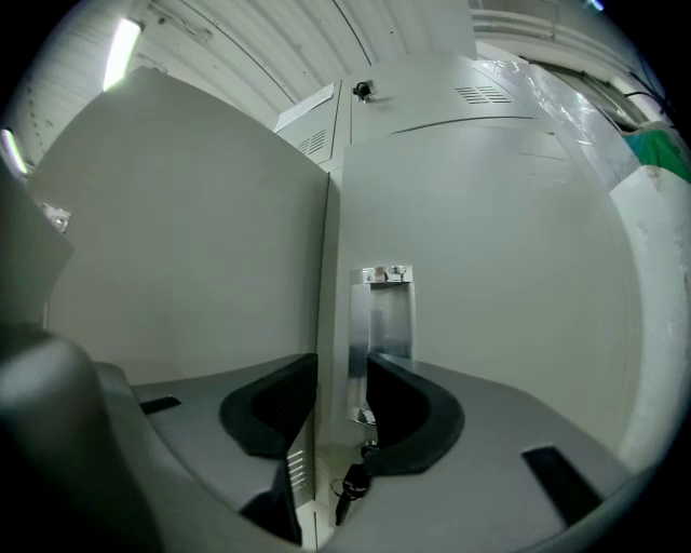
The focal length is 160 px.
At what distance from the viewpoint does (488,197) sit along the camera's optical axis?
0.316 feet

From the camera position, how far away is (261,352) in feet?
0.357

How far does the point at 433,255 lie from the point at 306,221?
122mm

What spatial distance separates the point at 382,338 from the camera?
9.9 centimetres

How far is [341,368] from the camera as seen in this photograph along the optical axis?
0.104 metres

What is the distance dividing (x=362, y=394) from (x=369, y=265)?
0.321 feet

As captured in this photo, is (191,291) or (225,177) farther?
(225,177)

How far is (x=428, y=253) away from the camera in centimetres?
10.9

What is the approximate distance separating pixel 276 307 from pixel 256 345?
0.033 meters

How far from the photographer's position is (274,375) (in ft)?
0.207

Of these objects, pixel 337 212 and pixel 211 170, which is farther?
pixel 337 212

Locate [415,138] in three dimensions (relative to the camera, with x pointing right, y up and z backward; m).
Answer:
(0.081, 0.151, -0.144)

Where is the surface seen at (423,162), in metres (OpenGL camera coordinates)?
(0.077, 0.106, -0.130)

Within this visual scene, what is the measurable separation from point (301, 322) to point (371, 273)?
0.254 ft

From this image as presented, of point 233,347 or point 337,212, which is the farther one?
point 337,212

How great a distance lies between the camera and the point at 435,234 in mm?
110

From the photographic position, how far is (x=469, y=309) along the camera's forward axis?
88 mm

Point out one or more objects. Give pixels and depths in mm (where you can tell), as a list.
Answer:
- key [351, 489]
- metal handle [381, 319]: 103 mm
